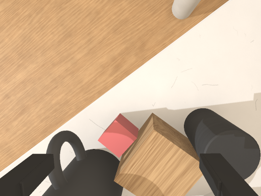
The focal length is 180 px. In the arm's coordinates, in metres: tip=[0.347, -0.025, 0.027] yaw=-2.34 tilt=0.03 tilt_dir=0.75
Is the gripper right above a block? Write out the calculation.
Block: at (119, 135)
Where the gripper would land: (137, 118)
Error right in the image ≈ -0.016 m
Error up in the image ≈ -0.010 m
Image right, in the arm's axes = (cos(yaw), sin(yaw)) = (cos(-2.34), sin(-2.34)) = (-0.696, -0.718)
Image up, in the arm's axes = (-sin(yaw), cos(yaw)) = (0.718, -0.696)
Move = error right × image right + error up × image up = -0.016 × (-0.696, -0.718) + (-0.010) × (0.718, -0.696) = (0.004, 0.018) m
New position = tip + move = (0.347, -0.025) + (0.004, 0.018) = (0.351, -0.007) m
Distance to move = √(0.004² + 0.018²) = 0.018 m
Lined up (within 0.02 m)? 0.018 < 0.02, so yes
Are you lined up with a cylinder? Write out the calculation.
Cylinder: at (222, 140)
Where the gripper would land: (137, 118)
Error right in the image ≈ 0.063 m
Error up in the image ≈ 0.005 m (measured parallel to the ground, though from here the point appears below the landing spot)
Image right, in the arm's axes = (cos(yaw), sin(yaw)) = (cos(-2.34), sin(-2.34)) = (-0.696, -0.718)
Image up, in the arm's axes = (-sin(yaw), cos(yaw)) = (0.718, -0.696)
Move = error right × image right + error up × image up = 0.063 × (-0.696, -0.718) + 0.005 × (0.718, -0.696) = (-0.040, -0.049) m
New position = tip + move = (0.347, -0.025) + (-0.040, -0.049) = (0.307, -0.074) m
Distance to move = √((-0.040)² + (-0.049)²) = 0.063 m
Lined up (within 0.02 m)? 0.063 ≥ 0.02, so no
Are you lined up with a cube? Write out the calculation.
Cube: at (159, 165)
Where the gripper would land: (137, 118)
Error right in the image ≈ 0.021 m
Error up in the image ≈ -0.023 m
Image right, in the arm's axes = (cos(yaw), sin(yaw)) = (cos(-2.34), sin(-2.34)) = (-0.696, -0.718)
Image up, in the arm's axes = (-sin(yaw), cos(yaw)) = (0.718, -0.696)
Move = error right × image right + error up × image up = 0.021 × (-0.696, -0.718) + (-0.023) × (0.718, -0.696) = (-0.031, 0.001) m
New position = tip + move = (0.347, -0.025) + (-0.031, 0.001) = (0.316, -0.024) m
Distance to move = √((-0.031)² + 0.001²) = 0.031 m
Lined up (within 0.02 m)? 0.031 ≥ 0.02, so no
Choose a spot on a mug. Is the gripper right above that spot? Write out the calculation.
Mug: at (81, 177)
Where the gripper would land: (137, 118)
Error right in the image ≈ -0.043 m
Error up in the image ≈ -0.036 m
Image right, in the arm's axes = (cos(yaw), sin(yaw)) = (cos(-2.34), sin(-2.34)) = (-0.696, -0.718)
Image up, in the arm's axes = (-sin(yaw), cos(yaw)) = (0.718, -0.696)
Move = error right × image right + error up × image up = -0.043 × (-0.696, -0.718) + (-0.036) × (0.718, -0.696) = (0.004, 0.056) m
New position = tip + move = (0.347, -0.025) + (0.004, 0.056) = (0.351, 0.031) m
Distance to move = √(0.004² + 0.056²) = 0.056 m
Lined up (within 0.02 m)? 0.056 ≥ 0.02, so no
